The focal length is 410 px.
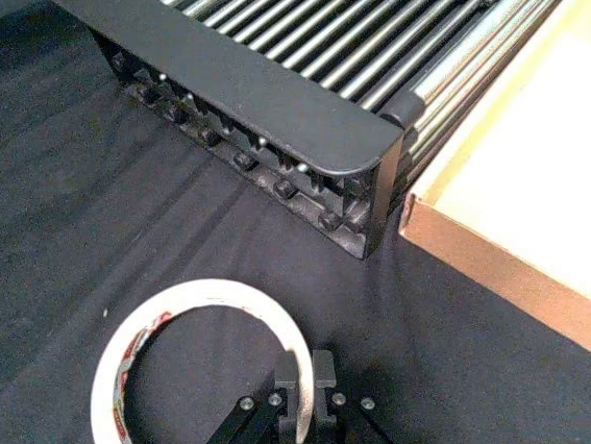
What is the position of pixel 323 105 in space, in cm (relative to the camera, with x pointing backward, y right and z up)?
(-15.0, 1.0, 4.2)

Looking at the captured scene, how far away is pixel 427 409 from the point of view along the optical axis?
0.571 feet

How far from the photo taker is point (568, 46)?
277mm

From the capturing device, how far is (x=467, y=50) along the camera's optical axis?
0.174 m

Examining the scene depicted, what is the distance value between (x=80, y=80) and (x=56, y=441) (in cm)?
25.5

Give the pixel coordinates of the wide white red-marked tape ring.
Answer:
[195,372]

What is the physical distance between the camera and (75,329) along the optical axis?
0.209 metres

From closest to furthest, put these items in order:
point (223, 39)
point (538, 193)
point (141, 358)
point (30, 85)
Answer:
point (223, 39)
point (141, 358)
point (538, 193)
point (30, 85)

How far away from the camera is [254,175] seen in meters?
0.244

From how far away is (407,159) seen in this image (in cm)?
17.4

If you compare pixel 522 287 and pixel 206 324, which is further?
pixel 206 324

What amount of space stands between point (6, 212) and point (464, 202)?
0.276m

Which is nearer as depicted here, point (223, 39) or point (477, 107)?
point (223, 39)

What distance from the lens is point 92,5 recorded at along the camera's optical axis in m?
0.207

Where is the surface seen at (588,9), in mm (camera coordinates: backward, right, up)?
(-266, 185, 134)

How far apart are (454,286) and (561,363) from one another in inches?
2.14

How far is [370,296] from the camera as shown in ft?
0.666

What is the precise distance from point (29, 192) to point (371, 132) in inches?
9.14
